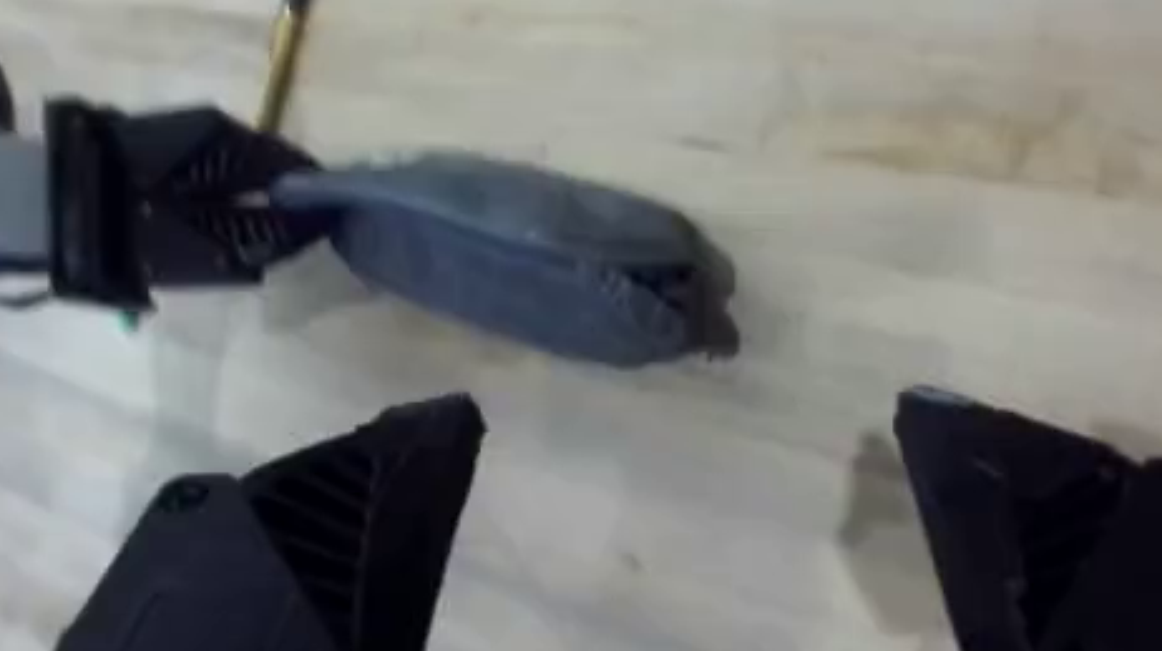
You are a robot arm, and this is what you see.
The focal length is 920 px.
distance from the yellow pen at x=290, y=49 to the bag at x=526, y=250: 31 centimetres
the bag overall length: 23 centimetres
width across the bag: 8 centimetres
